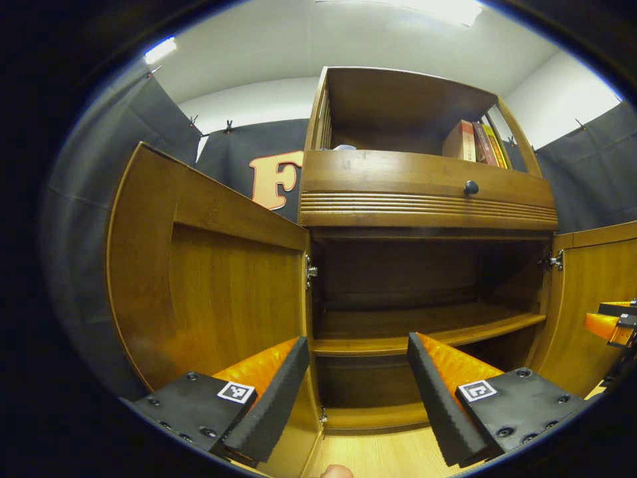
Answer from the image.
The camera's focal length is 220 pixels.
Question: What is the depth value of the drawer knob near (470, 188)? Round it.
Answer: About 29 cm.

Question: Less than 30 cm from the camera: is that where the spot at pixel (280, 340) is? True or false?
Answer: True.

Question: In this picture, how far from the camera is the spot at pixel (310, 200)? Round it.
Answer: About 33 cm.

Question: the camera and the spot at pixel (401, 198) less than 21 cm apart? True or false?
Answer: False.

